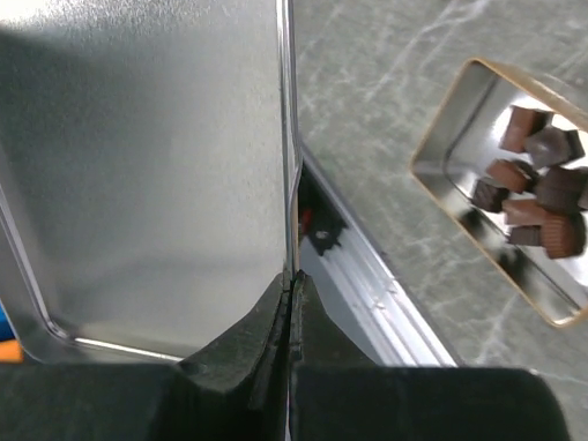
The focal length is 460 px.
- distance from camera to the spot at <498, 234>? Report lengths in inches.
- The distance between the lens and the spot at <498, 234> is 15.2 in.
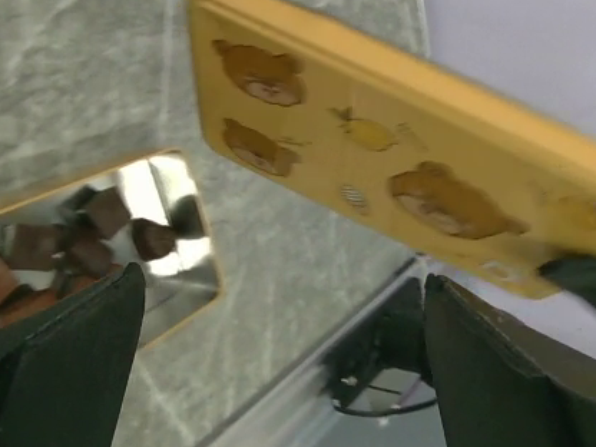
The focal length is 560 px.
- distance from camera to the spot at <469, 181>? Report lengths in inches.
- The distance between the lens and the spot at <469, 181> is 8.2 in.
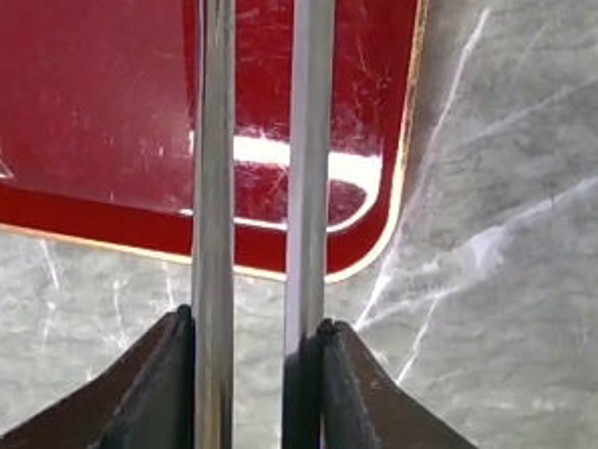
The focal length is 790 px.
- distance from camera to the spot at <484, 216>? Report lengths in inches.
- The distance between the lens and the spot at <484, 216> is 9.9 in.
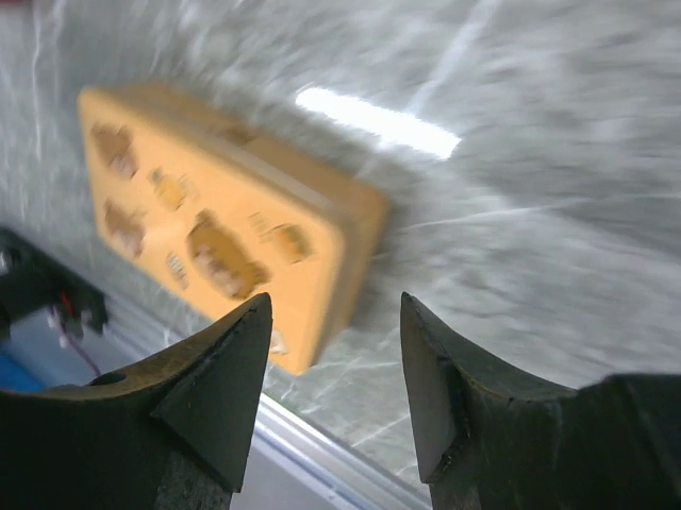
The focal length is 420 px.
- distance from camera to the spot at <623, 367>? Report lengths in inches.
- The distance between the lens and the spot at <623, 367> is 8.0 in.
